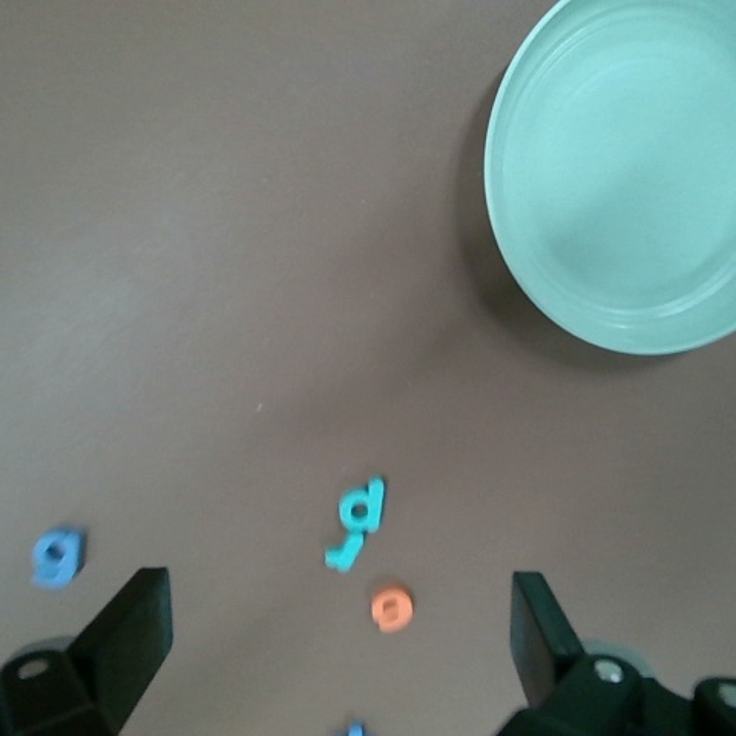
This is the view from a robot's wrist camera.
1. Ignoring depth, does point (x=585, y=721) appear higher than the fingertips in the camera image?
no
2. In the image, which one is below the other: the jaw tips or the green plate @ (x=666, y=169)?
the jaw tips
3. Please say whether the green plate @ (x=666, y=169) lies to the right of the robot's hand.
yes
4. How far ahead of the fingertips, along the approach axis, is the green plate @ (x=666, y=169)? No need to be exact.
18 centimetres
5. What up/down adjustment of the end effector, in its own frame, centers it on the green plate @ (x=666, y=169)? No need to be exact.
up: 15 centimetres
